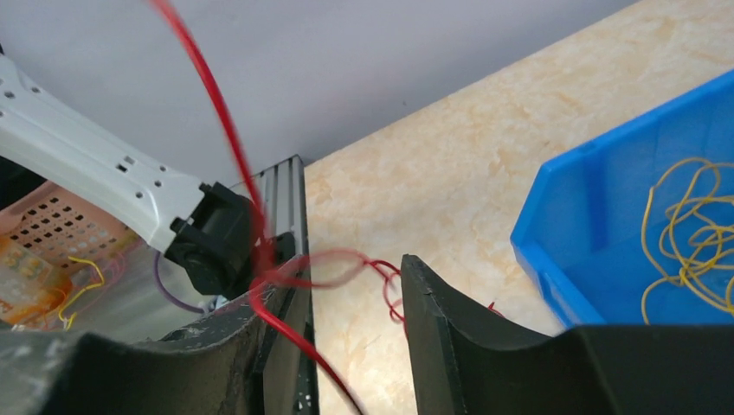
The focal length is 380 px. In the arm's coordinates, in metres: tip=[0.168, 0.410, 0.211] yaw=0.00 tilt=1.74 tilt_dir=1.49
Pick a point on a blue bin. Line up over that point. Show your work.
Blue bin: at (574, 238)
Going straight down, the gripper lands: below the picture
Gap right in the picture ~ 0.120 m
Gap up in the picture ~ 0.111 m
Picture right, in the arm's axes = (cos(yaw), sin(yaw)) = (cos(0.00), sin(0.00)) = (1.000, 0.000)
Picture up, in the arm's axes = (-sin(yaw), cos(yaw)) = (0.000, 1.000)
Move = gap right * picture right + gap up * picture up = 0.120 * (1.000, 0.000) + 0.111 * (0.000, 1.000) = (0.120, 0.111) m
Goal = tip + move = (0.168, 0.410) + (0.120, 0.111) = (0.288, 0.521) m
Distance to move = sqrt(0.120**2 + 0.111**2) = 0.163 m
Already lined up (within 0.02 m)? 0.163 >= 0.02, so no
